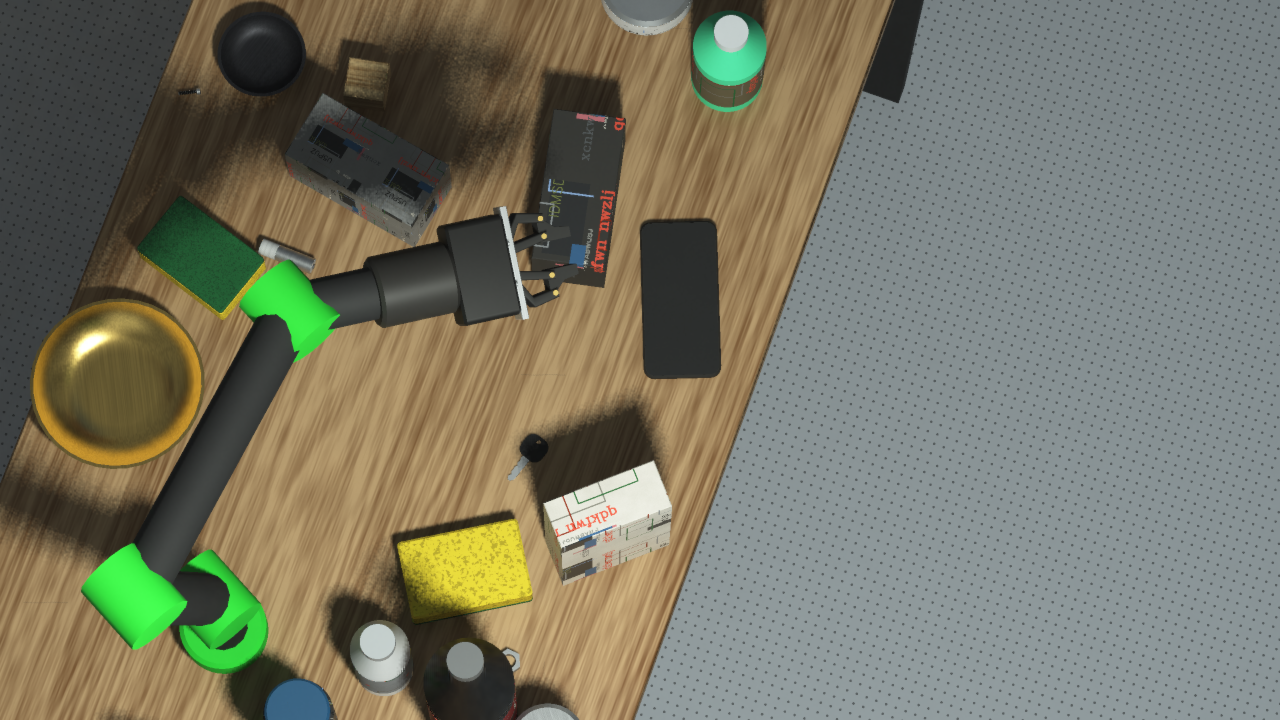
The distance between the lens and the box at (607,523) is 13 ft.
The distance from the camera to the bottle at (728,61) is 14 ft.
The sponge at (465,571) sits 14 ft from the camera.
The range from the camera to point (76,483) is 14 ft.
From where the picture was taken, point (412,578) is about 14 ft away.
